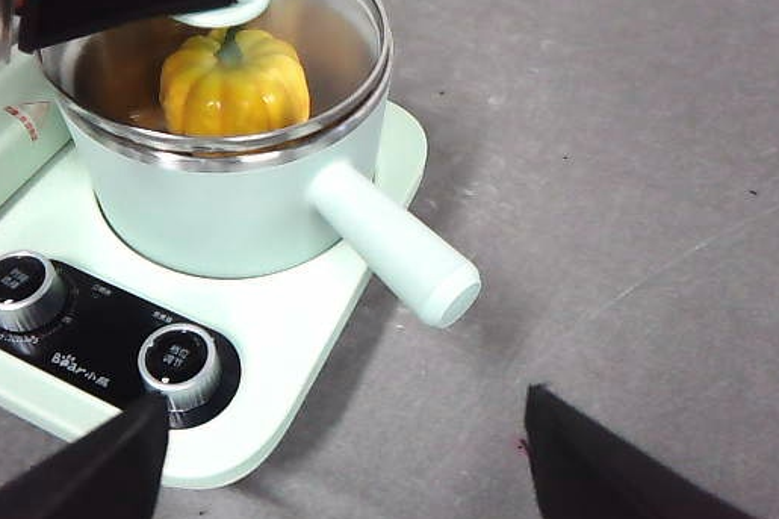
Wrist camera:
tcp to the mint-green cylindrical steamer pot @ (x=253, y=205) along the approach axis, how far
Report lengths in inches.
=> 7.0
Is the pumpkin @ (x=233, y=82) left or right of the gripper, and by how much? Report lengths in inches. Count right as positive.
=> -2.3
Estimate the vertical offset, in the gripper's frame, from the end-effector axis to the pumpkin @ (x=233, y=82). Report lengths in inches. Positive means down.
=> -1.0
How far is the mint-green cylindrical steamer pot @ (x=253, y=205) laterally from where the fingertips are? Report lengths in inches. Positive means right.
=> -1.6
